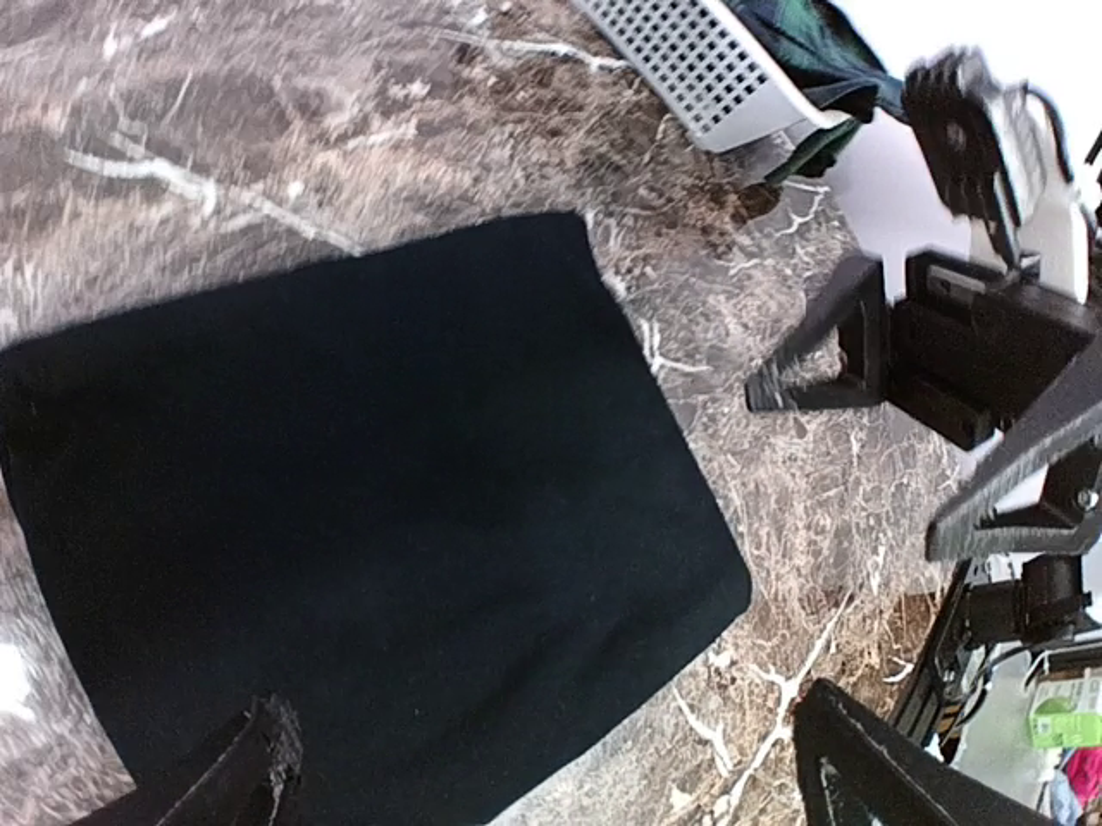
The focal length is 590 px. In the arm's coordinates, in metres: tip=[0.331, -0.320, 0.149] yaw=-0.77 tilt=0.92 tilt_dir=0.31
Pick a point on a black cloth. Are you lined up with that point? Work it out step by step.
Black cloth: pixel (391, 491)
Spot straight below the gripper: (363, 670)
Gap right in the image ≈ 0.009 m
Gap up in the image ≈ 0.070 m
Image right, in the arm's axes = (cos(yaw), sin(yaw)) = (cos(-0.77), sin(-0.77)) = (0.718, -0.696)
Image up, in the arm's axes = (-sin(yaw), cos(yaw)) = (0.696, 0.718)
Move = gap right · image right + gap up · image up = 0.009 · (0.718, -0.696) + 0.070 · (0.696, 0.718) = (0.055, 0.044) m
Goal = tip + move = (0.331, -0.320) + (0.055, 0.044) = (0.386, -0.276) m
Length of the move = √(0.055² + 0.044²) = 0.070 m
Lined up (within 0.02 m)? 0.070 ≥ 0.02, so no
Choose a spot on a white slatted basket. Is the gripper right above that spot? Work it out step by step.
White slatted basket: pixel (729, 93)
Spot straight below the gripper: (363, 670)
Gap right in the image ≈ 0.200 m
Gap up in the image ≈ 0.361 m
Image right, in the arm's axes = (cos(yaw), sin(yaw)) = (cos(-0.77), sin(-0.77)) = (0.718, -0.696)
Image up, in the arm's axes = (-sin(yaw), cos(yaw)) = (0.696, 0.718)
Move = gap right · image right + gap up · image up = 0.200 · (0.718, -0.696) + 0.361 · (0.696, 0.718) = (0.395, 0.120) m
Goal = tip + move = (0.331, -0.320) + (0.395, 0.120) = (0.726, -0.200) m
Length of the move = √(0.395² + 0.120²) = 0.413 m
Lined up (within 0.02 m)? 0.413 ≥ 0.02, so no
